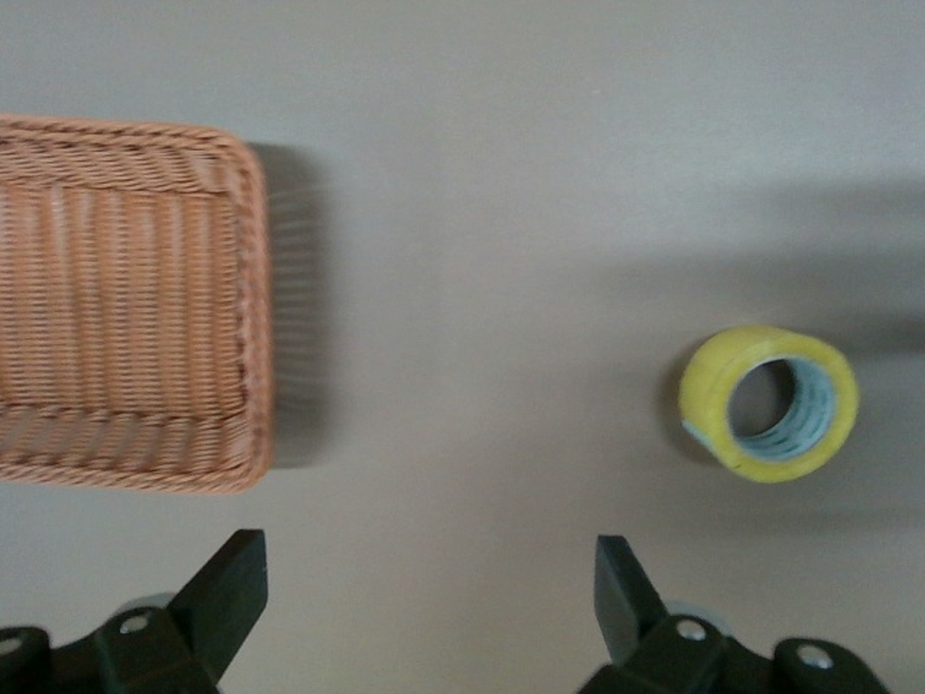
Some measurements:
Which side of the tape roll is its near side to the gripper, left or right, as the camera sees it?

left

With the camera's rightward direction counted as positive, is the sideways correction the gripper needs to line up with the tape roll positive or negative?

positive

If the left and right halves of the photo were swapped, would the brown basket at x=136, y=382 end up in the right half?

yes

